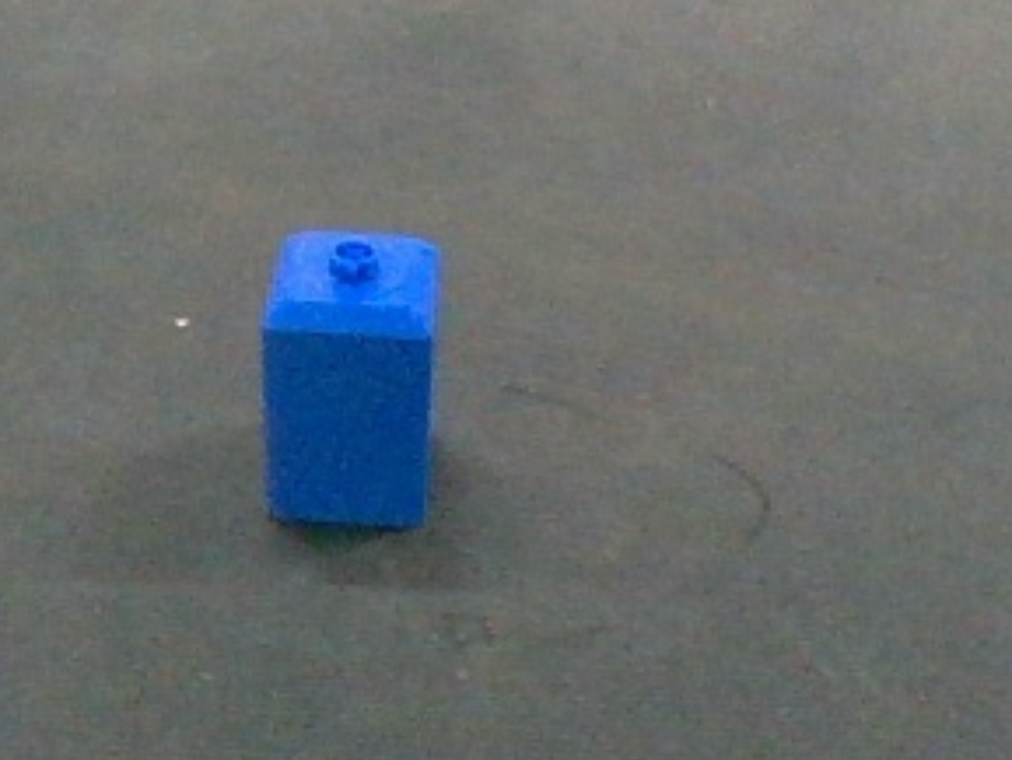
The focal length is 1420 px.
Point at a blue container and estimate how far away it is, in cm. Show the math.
Pixel: (351, 295)
Edges: (340, 525), (354, 234)
Size in pixels = sqrt((354 - 340)^2 + (525 - 234)^2) = 291 px
Physical size ≈ 8.2 cm
Distance = focal length * physical size / size in pixels = 1420 * 8.2 / 291 = 40.0 cm
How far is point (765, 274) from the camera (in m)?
0.524
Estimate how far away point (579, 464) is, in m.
0.424
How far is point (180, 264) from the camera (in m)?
0.511
